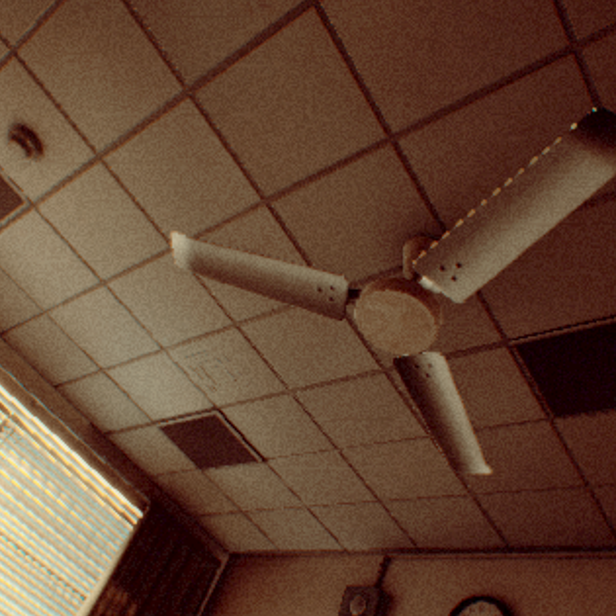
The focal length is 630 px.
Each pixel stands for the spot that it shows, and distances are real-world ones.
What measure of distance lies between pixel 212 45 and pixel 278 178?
0.57 metres

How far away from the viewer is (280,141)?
267cm

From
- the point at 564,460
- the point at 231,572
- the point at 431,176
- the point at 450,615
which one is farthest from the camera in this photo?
the point at 231,572

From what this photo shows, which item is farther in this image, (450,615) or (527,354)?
(450,615)

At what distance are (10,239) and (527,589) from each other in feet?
12.2

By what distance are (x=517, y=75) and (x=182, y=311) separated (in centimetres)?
216

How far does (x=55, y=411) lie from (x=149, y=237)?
199cm

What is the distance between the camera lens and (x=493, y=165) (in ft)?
7.85

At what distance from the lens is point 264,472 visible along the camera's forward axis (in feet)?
14.4

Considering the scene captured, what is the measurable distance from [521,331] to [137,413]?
287cm

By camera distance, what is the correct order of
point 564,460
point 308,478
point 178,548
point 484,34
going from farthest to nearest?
1. point 178,548
2. point 308,478
3. point 564,460
4. point 484,34

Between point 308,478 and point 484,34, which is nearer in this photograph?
point 484,34

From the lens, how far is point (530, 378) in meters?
2.95

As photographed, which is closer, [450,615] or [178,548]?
[450,615]

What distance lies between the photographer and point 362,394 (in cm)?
348

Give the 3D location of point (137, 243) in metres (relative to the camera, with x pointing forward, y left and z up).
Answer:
(3.38, 0.90, 0.33)

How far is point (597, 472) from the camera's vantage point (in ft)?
10.4

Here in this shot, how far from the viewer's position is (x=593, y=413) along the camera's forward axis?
2963 millimetres

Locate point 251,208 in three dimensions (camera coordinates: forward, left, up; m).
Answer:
(2.96, 0.26, 0.45)

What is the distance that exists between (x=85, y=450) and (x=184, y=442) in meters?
0.87

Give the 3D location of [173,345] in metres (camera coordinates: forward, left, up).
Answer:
(3.86, 0.83, -0.24)

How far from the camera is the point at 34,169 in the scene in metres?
3.32

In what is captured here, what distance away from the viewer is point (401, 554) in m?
4.36
